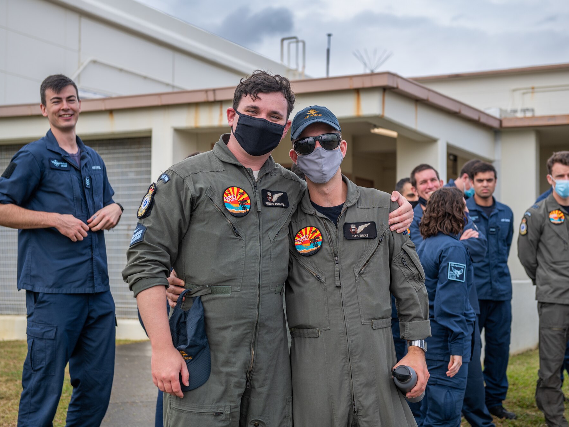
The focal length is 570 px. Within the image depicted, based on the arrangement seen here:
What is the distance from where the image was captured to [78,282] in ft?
12.1

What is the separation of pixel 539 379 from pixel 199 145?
6.45 metres

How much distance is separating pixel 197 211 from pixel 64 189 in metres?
1.73

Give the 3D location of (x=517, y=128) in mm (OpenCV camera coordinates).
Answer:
(4363, -1584, 10664)

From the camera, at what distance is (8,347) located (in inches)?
338

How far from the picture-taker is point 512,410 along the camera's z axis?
5.78 meters

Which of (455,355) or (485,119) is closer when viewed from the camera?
(455,355)

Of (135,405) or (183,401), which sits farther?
(135,405)

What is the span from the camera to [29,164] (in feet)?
12.1

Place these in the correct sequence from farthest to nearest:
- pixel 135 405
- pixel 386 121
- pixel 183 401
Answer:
pixel 386 121 → pixel 135 405 → pixel 183 401

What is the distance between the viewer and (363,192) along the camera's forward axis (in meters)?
2.82

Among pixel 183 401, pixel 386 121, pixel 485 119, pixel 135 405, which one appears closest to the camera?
pixel 183 401

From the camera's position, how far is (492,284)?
5836 mm

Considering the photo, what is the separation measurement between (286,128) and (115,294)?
7.20 meters

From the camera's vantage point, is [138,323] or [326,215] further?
[138,323]

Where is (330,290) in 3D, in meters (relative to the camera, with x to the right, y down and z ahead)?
(0.21, 0.35, 2.60)

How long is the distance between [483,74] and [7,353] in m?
12.2

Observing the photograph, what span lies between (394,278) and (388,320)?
0.21 metres

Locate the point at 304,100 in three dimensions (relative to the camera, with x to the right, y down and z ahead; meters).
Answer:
(0.28, -1.61, 8.10)

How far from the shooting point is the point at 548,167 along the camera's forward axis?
219 inches

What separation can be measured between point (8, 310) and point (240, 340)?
868 centimetres

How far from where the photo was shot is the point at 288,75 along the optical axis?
18.0 m

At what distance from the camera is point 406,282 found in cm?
274
